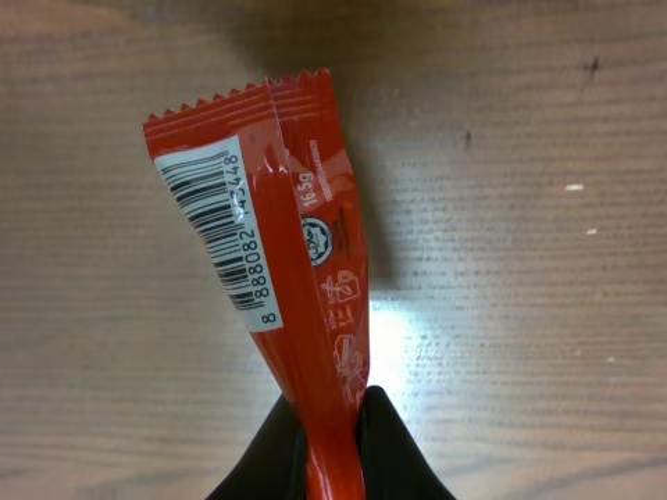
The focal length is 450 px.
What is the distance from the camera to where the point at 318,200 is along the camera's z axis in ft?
0.27

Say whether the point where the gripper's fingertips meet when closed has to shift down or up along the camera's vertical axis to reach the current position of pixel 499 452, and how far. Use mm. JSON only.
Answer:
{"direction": "down", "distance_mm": 55}

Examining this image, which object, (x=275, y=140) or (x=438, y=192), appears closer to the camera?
(x=275, y=140)

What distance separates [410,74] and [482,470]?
17.4cm

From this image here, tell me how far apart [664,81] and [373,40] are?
0.271ft

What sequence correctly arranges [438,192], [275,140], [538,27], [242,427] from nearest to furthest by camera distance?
[275,140] < [538,27] < [438,192] < [242,427]

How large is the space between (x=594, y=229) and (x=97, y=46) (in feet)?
0.53

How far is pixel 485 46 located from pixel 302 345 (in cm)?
9.7

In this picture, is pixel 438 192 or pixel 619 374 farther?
pixel 619 374

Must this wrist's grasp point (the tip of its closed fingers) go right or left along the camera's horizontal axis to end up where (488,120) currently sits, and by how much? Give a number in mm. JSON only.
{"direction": "right", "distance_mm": 45}

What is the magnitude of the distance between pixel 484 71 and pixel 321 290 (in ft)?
0.28

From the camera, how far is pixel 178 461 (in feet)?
0.68

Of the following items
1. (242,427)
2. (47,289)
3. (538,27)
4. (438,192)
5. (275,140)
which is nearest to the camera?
(275,140)

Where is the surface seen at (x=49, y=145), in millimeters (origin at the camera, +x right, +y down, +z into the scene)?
(-88, -33, 140)

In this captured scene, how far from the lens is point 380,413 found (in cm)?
7.9

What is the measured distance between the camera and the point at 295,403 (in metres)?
0.08

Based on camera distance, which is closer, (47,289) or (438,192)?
(438,192)

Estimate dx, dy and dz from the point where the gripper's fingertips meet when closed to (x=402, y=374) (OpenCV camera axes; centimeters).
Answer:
(2.7, 1.5, 8.3)

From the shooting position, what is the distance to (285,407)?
0.08 m

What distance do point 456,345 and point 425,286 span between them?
29 millimetres

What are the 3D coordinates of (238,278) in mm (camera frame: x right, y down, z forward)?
(-16, 5, 76)

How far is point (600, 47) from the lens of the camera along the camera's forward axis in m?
0.12

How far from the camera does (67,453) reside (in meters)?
0.21

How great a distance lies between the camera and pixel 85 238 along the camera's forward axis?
0.508ft

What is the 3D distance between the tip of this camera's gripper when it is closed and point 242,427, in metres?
0.12

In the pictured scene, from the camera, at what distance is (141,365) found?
181 mm

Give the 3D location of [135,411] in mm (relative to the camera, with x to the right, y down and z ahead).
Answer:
(-85, 69, 193)
